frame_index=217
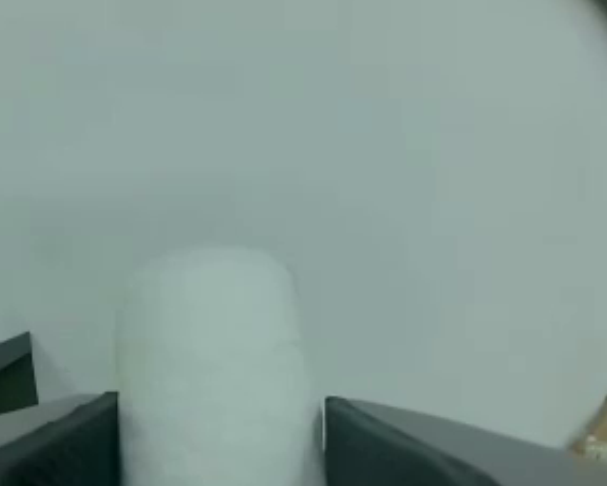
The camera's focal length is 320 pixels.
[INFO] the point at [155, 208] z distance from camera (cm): 30.2
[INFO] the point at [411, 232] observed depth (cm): 43.4
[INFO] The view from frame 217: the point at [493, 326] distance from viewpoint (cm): 48.5
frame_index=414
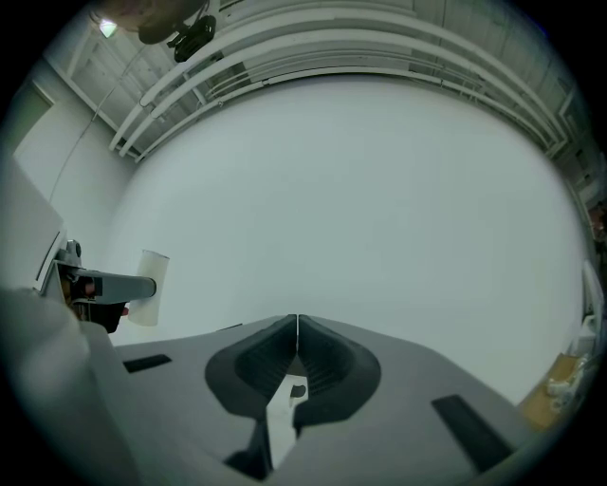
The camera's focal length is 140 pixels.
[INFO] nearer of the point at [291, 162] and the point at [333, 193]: point at [333, 193]
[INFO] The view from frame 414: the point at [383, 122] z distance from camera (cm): 40.6
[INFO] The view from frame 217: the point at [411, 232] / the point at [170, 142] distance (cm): 32.3
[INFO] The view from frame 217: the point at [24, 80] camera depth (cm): 25.0
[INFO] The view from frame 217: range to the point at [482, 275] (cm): 48.5
